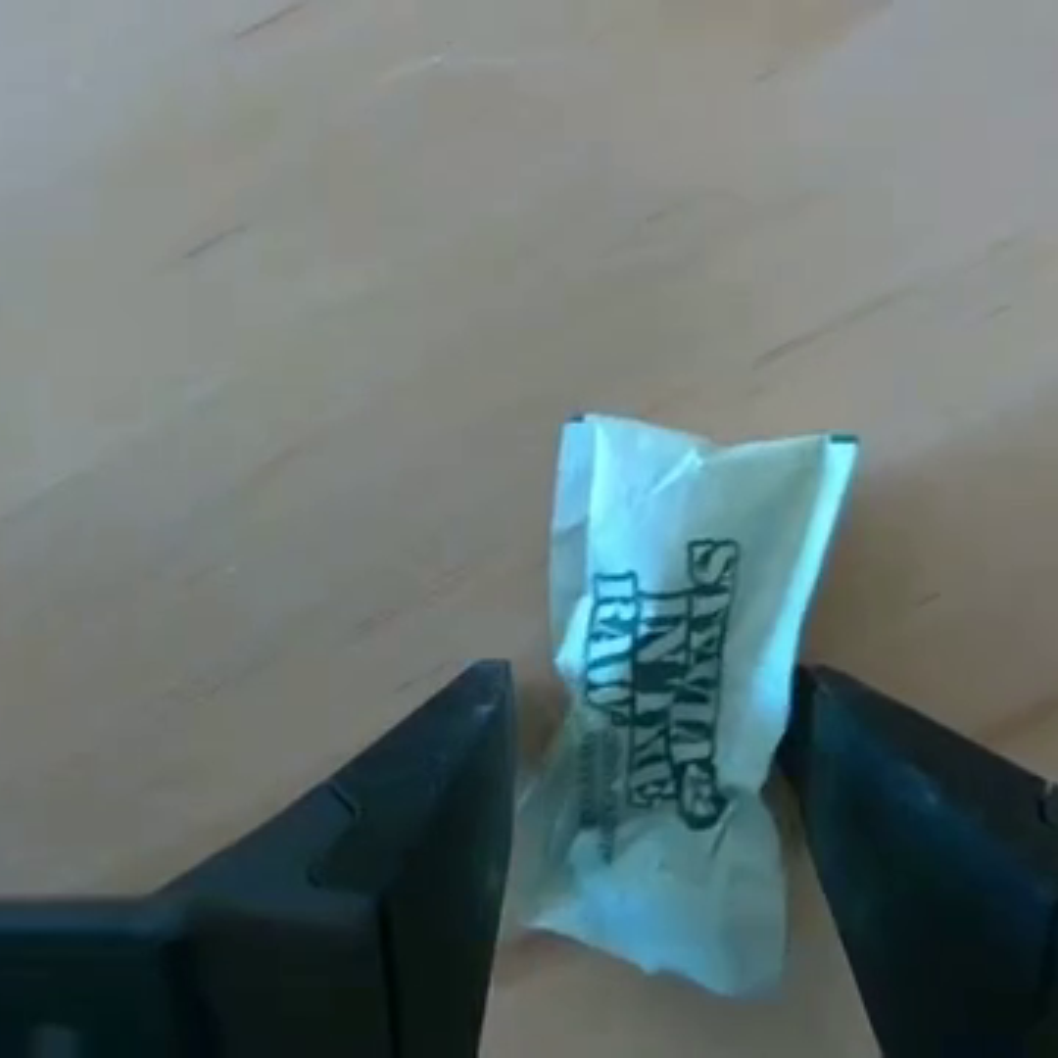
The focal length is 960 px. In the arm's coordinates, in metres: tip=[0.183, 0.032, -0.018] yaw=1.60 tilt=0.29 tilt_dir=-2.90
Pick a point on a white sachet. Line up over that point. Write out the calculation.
White sachet: at (692, 524)
Going straight down, the gripper lands at: (660, 704)
Offset right in the picture ≈ 0.003 m
Offset up in the picture ≈ 0.021 m
Picture right, in the arm's axes = (cos(yaw), sin(yaw)) = (cos(1.60), sin(1.60)) = (-0.029, 1.000)
Picture up, in the arm's axes = (-sin(yaw), cos(yaw)) = (-1.000, -0.029)
Move = offset right × picture right + offset up × picture up = 0.003 × (-0.029, 1.000) + 0.021 × (-1.000, -0.029) = (-0.021, 0.002) m
Target = tip + move = (0.183, 0.032) + (-0.021, 0.002) = (0.162, 0.034) m
Distance to move = √((-0.021)² + 0.002²) = 0.021 m
Lined up before moving (within 0.02 m)? 0.021 ≥ 0.02, so no
